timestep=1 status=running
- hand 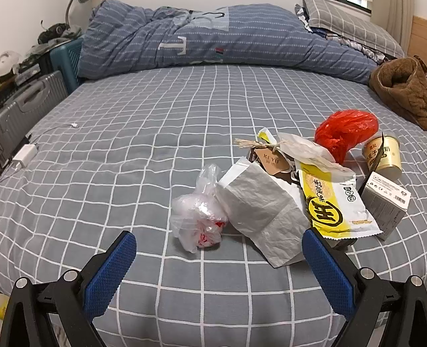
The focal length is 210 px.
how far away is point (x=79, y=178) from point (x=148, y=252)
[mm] 205
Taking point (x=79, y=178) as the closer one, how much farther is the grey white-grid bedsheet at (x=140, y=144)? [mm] 70
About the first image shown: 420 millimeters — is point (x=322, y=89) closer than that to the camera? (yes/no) No
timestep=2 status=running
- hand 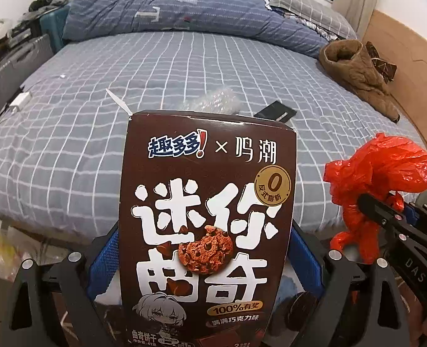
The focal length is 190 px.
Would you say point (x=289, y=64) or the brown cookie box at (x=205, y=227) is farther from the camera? point (x=289, y=64)
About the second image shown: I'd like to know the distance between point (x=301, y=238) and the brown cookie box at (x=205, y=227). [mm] 48
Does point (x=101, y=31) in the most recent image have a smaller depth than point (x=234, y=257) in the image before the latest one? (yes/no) No
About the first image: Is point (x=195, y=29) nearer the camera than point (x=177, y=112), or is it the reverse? point (x=177, y=112)
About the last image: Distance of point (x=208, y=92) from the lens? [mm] 318
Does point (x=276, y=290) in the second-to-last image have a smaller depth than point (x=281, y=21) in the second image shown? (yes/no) Yes
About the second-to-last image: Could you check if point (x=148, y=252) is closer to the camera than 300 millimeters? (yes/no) Yes
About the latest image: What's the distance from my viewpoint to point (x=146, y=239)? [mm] 78
